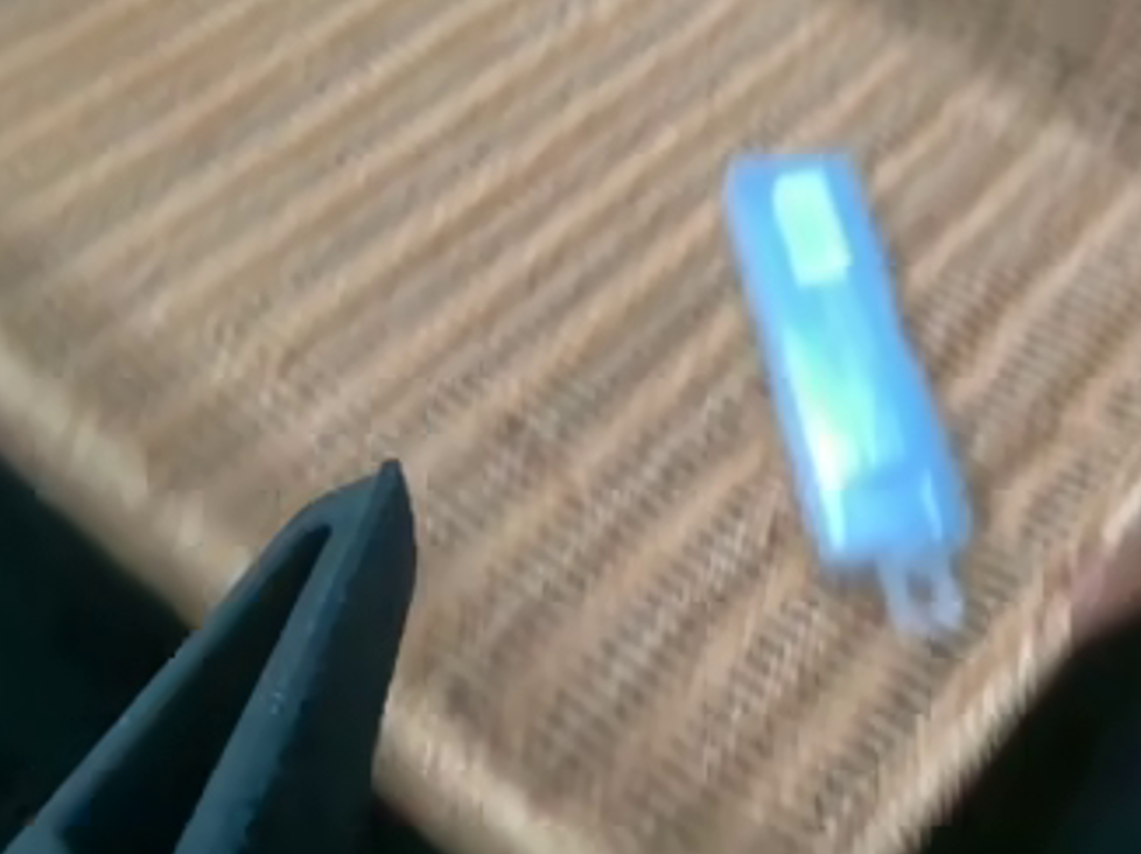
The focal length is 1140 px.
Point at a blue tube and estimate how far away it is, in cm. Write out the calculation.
Location: (841, 369)
Endpoints: (777, 415), (922, 373)
Size in pixels = √((922 - 777)² + (415 - 373)²) = 151 px
Physical size ≈ 3.6 cm
Depth = focal length · physical size / size in pixels = 1140 · 3.6 / 151 = 27.2 cm
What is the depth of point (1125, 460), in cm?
27.9
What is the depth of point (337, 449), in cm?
27.7
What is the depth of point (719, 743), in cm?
24.6
